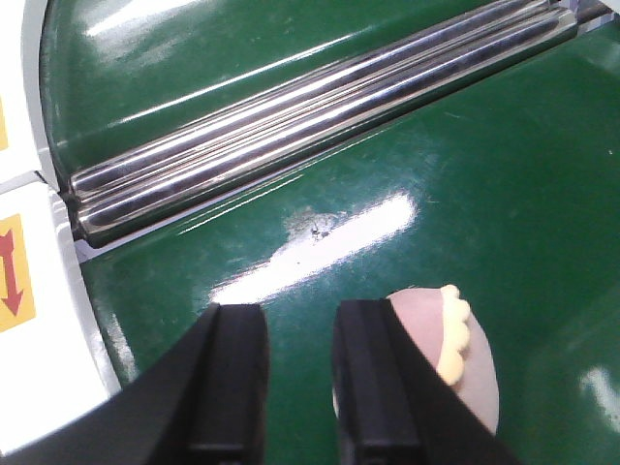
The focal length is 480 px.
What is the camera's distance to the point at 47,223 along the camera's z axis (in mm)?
324

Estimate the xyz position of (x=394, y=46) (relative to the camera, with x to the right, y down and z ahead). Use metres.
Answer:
(0.092, -0.154, 0.445)

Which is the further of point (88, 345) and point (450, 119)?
point (450, 119)

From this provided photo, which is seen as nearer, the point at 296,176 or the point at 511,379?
the point at 511,379

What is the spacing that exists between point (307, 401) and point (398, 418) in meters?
0.23

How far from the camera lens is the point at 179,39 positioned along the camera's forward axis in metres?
0.48

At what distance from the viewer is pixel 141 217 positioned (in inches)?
15.04

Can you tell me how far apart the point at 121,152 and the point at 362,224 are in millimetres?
215

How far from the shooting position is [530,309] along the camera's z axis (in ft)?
0.99

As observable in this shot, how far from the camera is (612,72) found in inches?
15.71

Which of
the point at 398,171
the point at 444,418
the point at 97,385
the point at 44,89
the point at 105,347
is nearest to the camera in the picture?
the point at 444,418

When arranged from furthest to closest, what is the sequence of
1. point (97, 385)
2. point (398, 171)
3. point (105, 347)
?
1. point (398, 171)
2. point (105, 347)
3. point (97, 385)

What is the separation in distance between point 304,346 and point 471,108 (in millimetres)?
238

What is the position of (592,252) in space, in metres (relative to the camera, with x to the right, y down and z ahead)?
(0.196, 0.027, 0.317)

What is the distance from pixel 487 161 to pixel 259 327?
31.5cm

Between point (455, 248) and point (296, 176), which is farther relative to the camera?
point (296, 176)

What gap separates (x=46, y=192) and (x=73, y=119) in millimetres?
112

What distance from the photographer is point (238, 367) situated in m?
0.09

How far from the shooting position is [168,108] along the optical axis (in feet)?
1.42

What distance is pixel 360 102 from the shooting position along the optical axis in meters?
0.41

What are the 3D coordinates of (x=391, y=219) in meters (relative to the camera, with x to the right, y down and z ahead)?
(0.070, 0.006, 0.346)

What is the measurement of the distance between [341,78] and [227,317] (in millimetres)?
365

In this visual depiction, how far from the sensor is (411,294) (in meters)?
0.25
